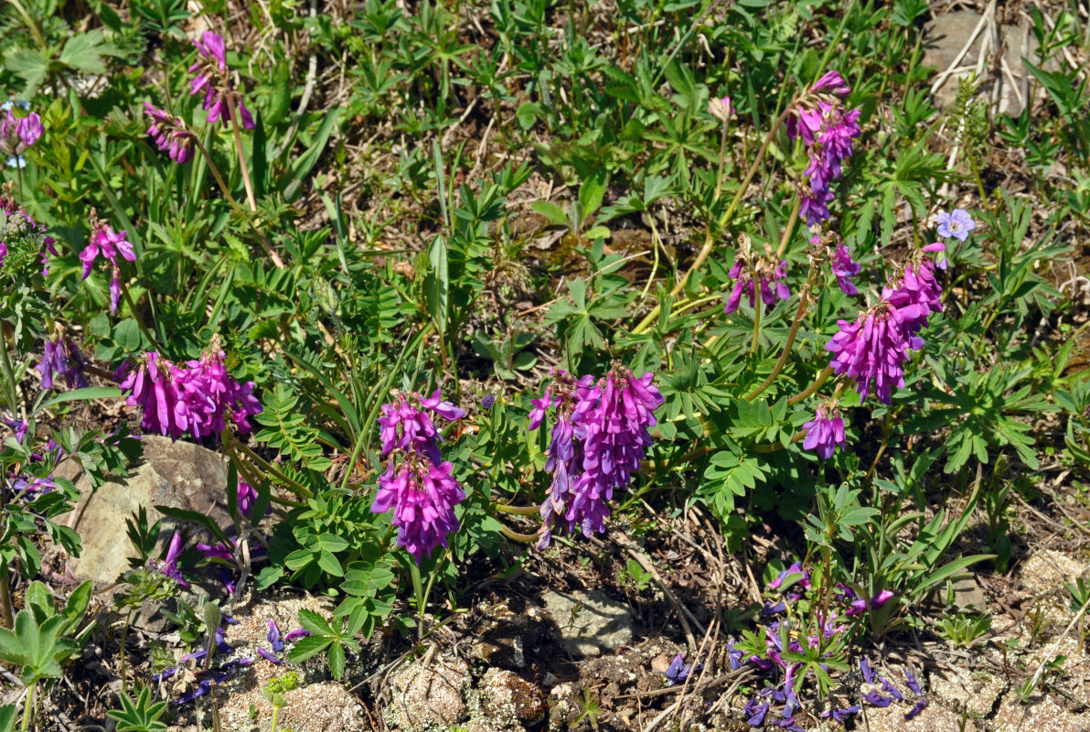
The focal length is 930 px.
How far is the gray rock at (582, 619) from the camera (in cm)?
360.0
